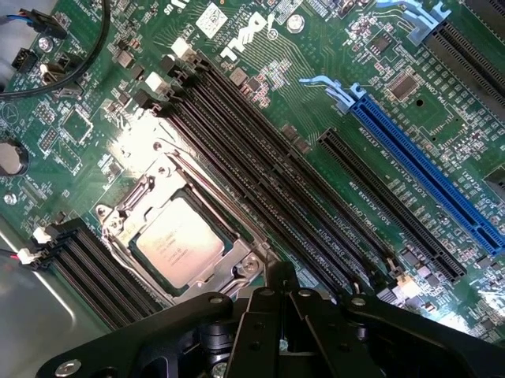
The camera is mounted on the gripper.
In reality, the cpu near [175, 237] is 3.7 centimeters wide.
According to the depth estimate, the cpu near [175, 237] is 17.0 centimeters from the camera.
